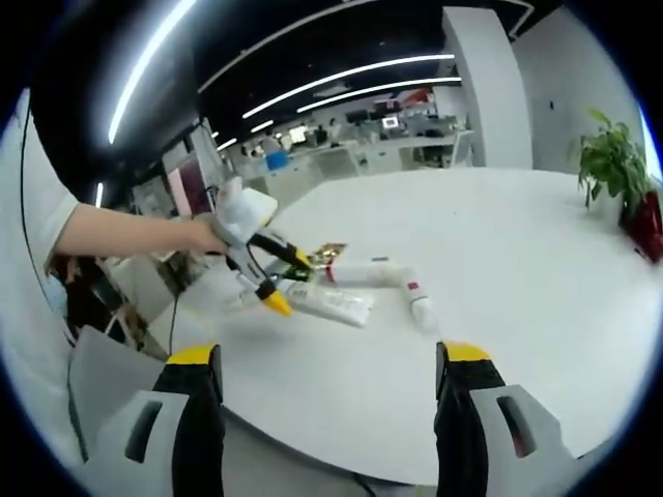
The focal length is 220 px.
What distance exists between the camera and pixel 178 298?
1.777 ft

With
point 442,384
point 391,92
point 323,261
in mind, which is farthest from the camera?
point 391,92

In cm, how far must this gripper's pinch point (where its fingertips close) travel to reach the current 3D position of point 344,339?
19.3

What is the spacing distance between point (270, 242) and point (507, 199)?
2.333ft

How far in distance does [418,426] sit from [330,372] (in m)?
0.14

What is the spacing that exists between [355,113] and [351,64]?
134.6 centimetres

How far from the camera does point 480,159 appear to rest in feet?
7.03

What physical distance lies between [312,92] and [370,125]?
158.7cm

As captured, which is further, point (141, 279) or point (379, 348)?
point (141, 279)

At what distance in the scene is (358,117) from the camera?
451.1cm

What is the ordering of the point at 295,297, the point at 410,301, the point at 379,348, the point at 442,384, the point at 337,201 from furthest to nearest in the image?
the point at 337,201, the point at 295,297, the point at 410,301, the point at 379,348, the point at 442,384

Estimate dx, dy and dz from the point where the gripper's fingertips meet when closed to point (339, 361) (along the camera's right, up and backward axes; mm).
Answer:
(4, -97, -143)

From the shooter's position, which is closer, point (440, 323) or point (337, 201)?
point (440, 323)

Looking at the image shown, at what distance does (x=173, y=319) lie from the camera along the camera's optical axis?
45.4 centimetres

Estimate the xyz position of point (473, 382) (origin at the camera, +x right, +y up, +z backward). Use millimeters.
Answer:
(59, -53, -61)

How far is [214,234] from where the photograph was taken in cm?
27.9

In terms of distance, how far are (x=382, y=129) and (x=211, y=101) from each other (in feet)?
12.72

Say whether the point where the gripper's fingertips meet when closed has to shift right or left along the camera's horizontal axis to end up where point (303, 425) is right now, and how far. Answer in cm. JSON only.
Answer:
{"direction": "left", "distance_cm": 4.1}

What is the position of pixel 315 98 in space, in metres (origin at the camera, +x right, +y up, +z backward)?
(-0.291, 3.537, -4.249)

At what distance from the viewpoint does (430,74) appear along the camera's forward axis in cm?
336.7

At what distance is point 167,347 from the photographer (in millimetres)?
364

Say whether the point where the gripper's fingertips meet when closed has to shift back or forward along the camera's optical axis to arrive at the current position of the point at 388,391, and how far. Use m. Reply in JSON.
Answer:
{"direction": "forward", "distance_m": 0.085}

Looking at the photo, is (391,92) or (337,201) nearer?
(337,201)

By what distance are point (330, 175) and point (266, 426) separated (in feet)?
7.28

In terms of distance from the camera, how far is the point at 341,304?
354mm

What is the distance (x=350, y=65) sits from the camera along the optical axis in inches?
127.75

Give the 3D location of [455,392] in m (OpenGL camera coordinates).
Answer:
(0.049, -0.055, -0.060)
